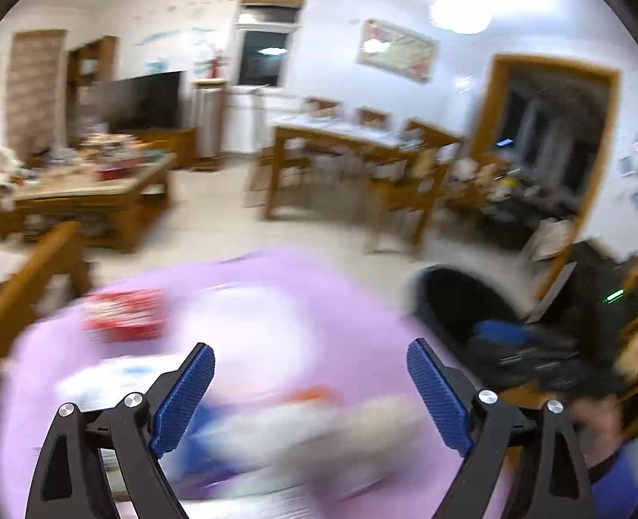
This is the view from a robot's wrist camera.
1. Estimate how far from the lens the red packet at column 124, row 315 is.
Around 8.6 in
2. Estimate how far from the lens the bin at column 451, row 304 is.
Around 18.6 in
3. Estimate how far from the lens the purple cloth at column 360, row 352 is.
Around 11.0 in
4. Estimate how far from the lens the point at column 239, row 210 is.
Around 80.6 in
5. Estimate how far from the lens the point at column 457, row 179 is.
Around 113.2 in
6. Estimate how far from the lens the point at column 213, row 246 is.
Around 62.3 in
